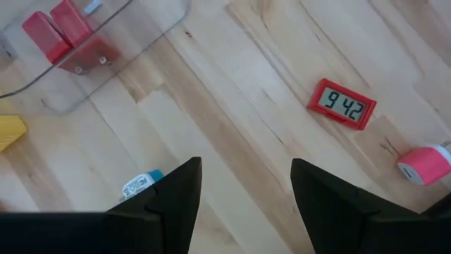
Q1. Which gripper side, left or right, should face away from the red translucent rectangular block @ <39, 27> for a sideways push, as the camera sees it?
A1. right

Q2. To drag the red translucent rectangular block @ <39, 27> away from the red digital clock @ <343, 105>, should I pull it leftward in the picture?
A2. yes

